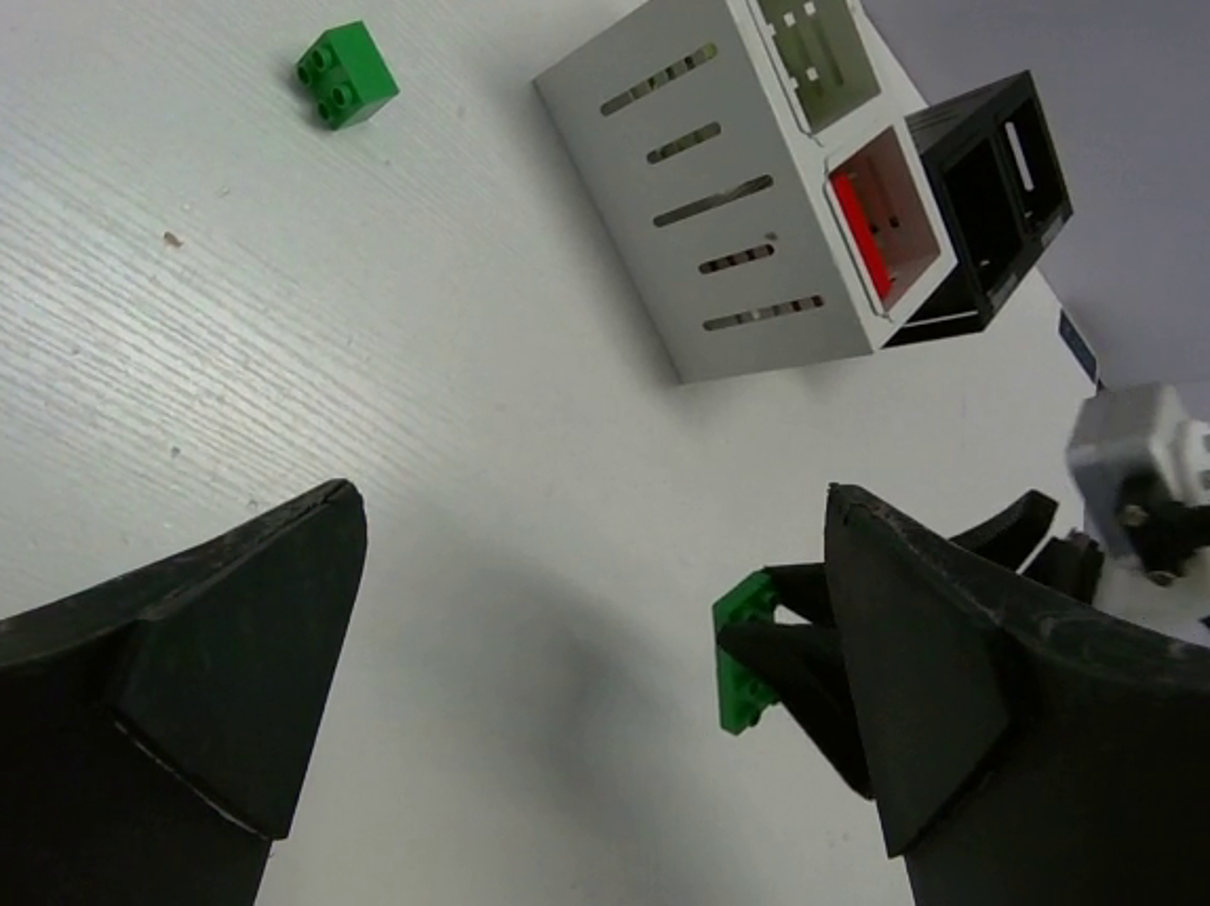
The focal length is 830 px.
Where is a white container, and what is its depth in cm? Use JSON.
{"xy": [709, 116], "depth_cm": 37.8}
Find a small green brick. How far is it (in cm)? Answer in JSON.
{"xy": [344, 72], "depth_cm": 33.4}
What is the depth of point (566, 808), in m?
0.402
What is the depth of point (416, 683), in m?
0.358
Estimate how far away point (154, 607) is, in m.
0.087
